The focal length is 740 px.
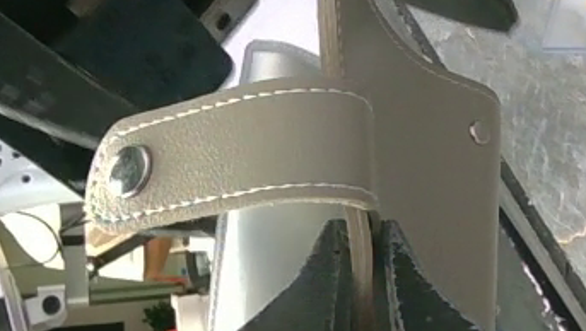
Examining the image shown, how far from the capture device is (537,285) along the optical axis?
445mm

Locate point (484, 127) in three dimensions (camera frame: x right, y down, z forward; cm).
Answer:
(4.6, -0.9, 17.1)

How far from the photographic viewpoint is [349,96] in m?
0.124

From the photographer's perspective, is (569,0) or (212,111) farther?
(569,0)

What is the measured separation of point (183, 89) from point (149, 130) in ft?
0.305

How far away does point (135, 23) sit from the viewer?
20.7cm

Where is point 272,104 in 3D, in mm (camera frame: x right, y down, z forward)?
(-3, -10, 121)

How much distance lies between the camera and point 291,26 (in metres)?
0.877

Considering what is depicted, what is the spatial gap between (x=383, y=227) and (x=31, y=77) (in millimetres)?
88

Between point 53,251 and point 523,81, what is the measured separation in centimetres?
71.2

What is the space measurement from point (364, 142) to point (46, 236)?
2.971 ft

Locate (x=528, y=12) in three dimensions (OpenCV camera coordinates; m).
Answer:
(0.146, -0.095, 0.443)

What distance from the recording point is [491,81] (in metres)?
0.493

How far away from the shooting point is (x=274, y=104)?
0.397ft

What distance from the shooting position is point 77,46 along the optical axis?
0.654ft

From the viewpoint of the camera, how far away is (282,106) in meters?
0.121

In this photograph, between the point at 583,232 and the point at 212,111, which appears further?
the point at 583,232

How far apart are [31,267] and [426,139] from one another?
0.928m

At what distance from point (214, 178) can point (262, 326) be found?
3.7 cm

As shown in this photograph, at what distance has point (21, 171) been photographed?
1.711ft
